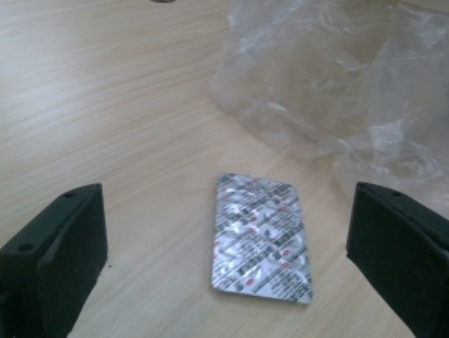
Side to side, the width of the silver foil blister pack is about 5.5cm.
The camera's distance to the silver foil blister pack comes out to 18.9cm.
